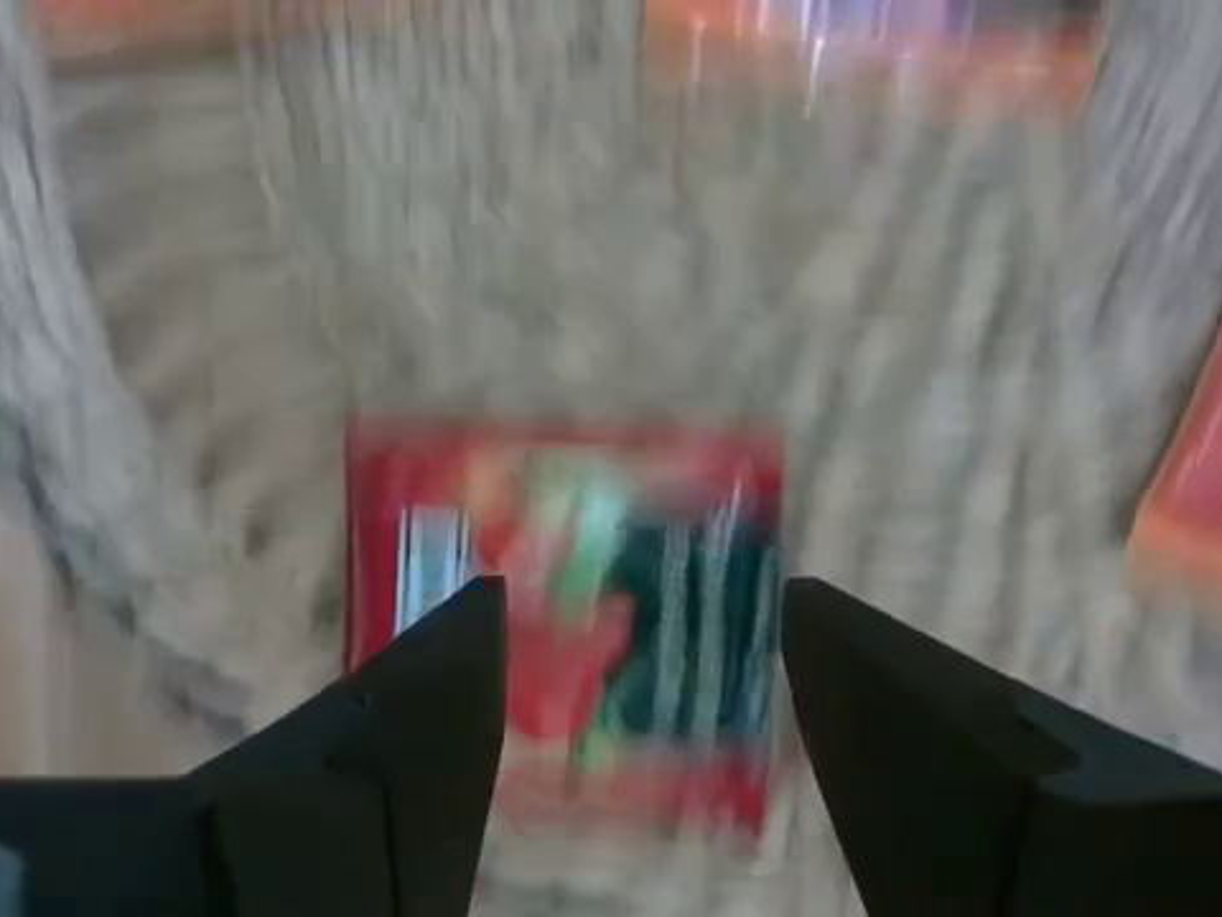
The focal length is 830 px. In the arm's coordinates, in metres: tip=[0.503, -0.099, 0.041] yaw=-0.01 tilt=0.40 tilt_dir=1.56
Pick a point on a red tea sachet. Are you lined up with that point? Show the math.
Red tea sachet: pixel (566, 612)
Going straight down, the gripper lands at: (638, 583)
Error right in the image ≈ -0.012 m
Error up in the image ≈ -0.005 m
Image right, in the arm's axes = (cos(yaw), sin(yaw)) = (cos(-0.01), sin(-0.01)) = (1.000, -0.010)
Image up, in the arm's axes = (-sin(yaw), cos(yaw)) = (0.010, 1.000)
Move = error right * image right + error up * image up = -0.012 * (1.000, -0.010) + (-0.005) * (0.010, 1.000) = (-0.012, -0.005) m
Goal = tip + move = (0.503, -0.099) + (-0.012, -0.005) = (0.491, -0.104) m
Distance to move = sqrt((-0.012)^2 + (-0.005)^2) = 0.013 m
Lined up (within 0.02 m)? 0.013 < 0.02, so yes
